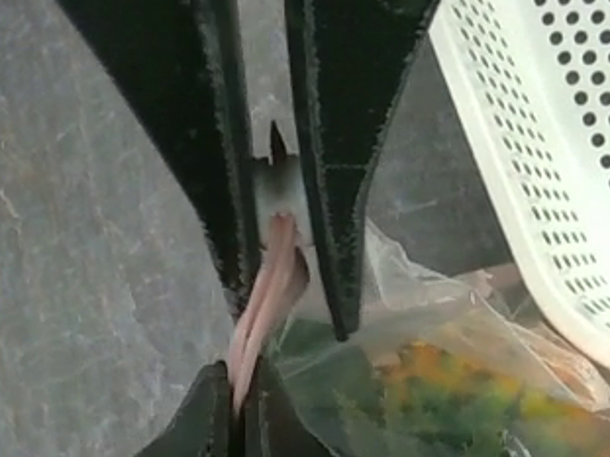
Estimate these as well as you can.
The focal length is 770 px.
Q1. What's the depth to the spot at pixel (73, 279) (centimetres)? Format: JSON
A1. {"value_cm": 56.7}

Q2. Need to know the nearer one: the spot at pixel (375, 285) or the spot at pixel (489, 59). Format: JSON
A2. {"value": "spot at pixel (489, 59)"}

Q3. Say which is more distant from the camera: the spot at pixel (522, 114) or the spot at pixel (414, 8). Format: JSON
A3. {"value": "spot at pixel (522, 114)"}

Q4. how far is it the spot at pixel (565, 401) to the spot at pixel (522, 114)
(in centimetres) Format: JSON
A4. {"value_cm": 14.2}

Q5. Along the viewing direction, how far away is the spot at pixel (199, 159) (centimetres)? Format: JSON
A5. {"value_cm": 10.4}

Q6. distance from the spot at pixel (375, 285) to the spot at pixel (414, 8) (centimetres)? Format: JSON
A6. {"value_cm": 36.1}

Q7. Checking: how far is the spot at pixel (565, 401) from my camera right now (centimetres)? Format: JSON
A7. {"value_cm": 37.2}

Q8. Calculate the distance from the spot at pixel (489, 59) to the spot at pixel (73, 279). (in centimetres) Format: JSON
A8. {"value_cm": 34.2}

